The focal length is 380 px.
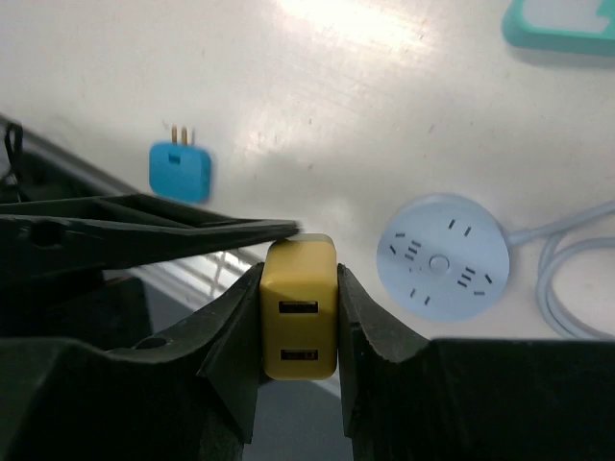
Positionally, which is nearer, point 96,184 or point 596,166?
point 596,166

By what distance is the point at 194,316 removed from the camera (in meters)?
0.093

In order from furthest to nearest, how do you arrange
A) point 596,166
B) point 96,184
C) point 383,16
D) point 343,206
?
point 96,184 → point 343,206 → point 383,16 → point 596,166

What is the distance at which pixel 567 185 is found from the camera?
277 mm

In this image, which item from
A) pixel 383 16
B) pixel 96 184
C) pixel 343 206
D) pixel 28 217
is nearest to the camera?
pixel 28 217

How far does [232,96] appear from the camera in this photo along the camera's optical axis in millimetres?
354

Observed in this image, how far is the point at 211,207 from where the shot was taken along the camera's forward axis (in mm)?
394

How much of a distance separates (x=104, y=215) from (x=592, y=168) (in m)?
0.310

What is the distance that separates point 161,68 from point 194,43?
0.046 meters

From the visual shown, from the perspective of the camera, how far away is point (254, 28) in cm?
33.0

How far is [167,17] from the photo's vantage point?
356mm

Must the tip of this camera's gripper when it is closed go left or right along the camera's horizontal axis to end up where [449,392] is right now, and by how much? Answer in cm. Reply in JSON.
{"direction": "right", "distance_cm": 1.9}

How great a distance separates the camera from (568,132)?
0.880ft

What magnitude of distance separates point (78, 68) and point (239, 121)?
0.209 metres

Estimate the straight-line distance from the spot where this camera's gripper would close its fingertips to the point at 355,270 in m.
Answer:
0.210

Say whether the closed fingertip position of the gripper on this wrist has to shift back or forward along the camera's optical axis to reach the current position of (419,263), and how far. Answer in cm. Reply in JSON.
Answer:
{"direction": "forward", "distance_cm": 15.2}

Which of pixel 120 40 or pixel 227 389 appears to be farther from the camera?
pixel 120 40

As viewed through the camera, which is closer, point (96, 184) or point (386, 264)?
point (386, 264)

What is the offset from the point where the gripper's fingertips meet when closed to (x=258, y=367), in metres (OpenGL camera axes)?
(-0.014, -0.029, 0.019)

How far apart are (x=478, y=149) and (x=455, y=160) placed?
1.8 centimetres

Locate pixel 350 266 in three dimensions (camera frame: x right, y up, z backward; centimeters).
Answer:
(3.3, -3.6, -35.5)

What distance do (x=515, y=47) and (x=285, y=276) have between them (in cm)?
25.6

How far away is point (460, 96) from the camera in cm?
28.7

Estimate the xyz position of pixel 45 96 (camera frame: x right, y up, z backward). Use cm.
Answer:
(-31.6, 15.5, -43.7)

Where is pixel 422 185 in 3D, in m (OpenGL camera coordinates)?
(0.089, 0.036, -0.313)

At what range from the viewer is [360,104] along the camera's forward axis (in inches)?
12.37

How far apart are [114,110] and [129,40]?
75mm
